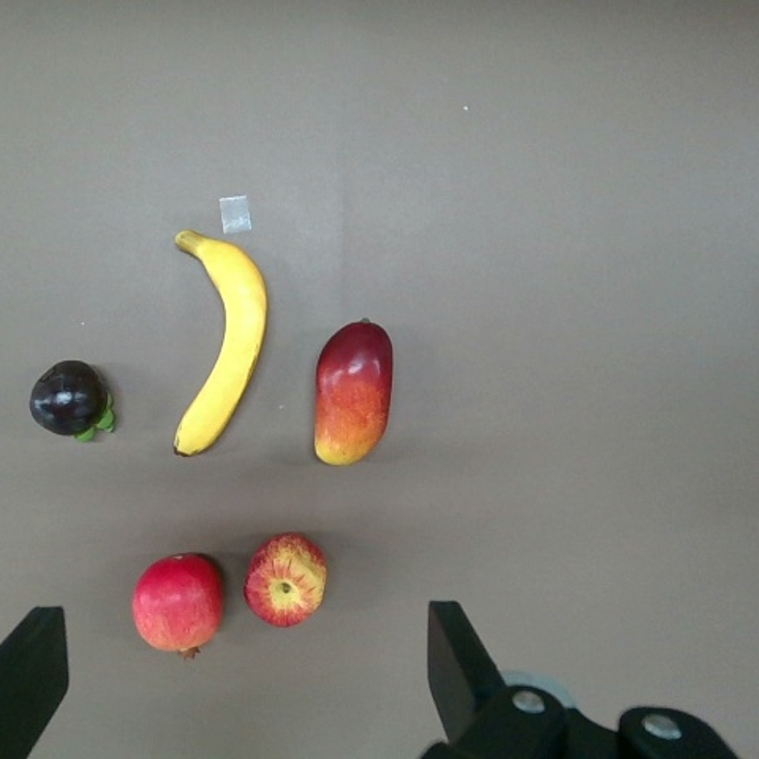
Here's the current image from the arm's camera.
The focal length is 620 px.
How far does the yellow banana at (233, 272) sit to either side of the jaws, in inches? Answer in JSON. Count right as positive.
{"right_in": -1.4}

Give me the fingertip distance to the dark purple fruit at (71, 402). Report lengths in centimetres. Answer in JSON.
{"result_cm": 36.8}

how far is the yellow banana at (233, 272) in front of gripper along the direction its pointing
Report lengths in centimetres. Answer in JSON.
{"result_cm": 35.1}

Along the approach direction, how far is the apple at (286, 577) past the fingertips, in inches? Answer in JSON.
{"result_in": 12.8}

